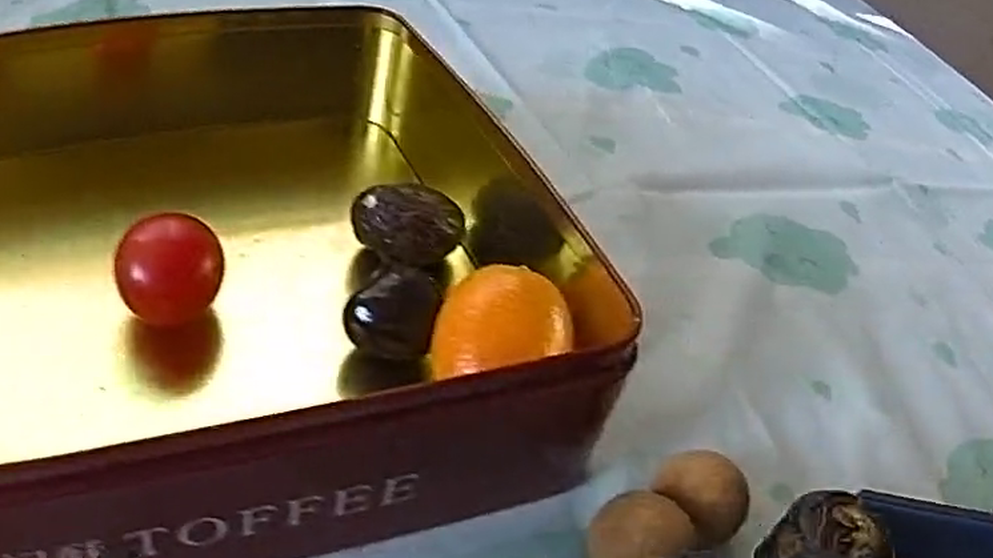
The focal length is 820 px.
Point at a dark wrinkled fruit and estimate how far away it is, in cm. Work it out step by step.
Pixel: (413, 224)
Endpoints: (352, 225), (464, 225)
Size in the image = 464 - 352 = 112 px
True size ~ 3.3 cm
Distance = focal length * true size / size in the image = 820 * 3.3 / 112 = 24.2 cm
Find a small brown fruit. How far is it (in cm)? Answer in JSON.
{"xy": [636, 536], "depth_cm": 16.9}
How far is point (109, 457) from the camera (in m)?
0.13
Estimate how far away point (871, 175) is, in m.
0.35
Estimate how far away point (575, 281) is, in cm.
19.7
